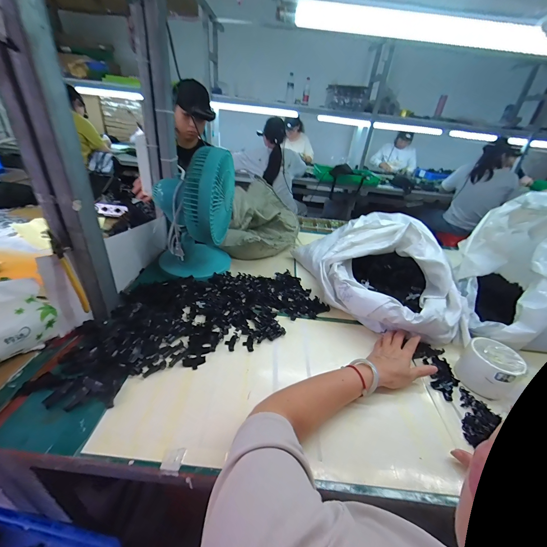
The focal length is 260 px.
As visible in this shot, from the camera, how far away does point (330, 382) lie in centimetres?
41.9

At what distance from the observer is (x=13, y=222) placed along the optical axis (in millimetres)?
884

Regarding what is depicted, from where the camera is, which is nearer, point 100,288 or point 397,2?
point 100,288

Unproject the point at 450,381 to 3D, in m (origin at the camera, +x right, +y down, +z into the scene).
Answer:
(0.336, 0.204, 0.498)

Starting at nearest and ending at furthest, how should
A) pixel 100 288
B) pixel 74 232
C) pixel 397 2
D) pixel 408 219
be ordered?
pixel 74 232, pixel 100 288, pixel 397 2, pixel 408 219

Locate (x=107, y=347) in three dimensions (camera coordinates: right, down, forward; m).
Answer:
(-0.304, 0.135, 0.480)

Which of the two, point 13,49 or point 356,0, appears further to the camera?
point 356,0

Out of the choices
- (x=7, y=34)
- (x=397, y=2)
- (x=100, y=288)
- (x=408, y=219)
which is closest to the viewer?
(x=7, y=34)

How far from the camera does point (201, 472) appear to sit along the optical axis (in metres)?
0.343

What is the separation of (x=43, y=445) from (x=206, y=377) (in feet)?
0.730

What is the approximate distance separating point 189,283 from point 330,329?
36.8 centimetres

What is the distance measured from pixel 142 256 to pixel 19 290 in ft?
0.946

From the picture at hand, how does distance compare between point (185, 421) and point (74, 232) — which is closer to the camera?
point (185, 421)

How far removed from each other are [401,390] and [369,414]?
0.086 m

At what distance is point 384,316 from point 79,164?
0.621 meters

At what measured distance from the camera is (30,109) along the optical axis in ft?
1.181

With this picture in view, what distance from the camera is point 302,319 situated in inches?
24.49

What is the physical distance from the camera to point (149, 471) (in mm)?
345

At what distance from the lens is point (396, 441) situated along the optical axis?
15.75 inches

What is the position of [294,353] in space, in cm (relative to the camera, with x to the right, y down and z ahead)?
(4.3, 16.3, 53.5)

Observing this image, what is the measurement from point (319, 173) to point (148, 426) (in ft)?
8.687

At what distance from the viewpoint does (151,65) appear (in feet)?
2.124

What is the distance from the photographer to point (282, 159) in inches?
88.44
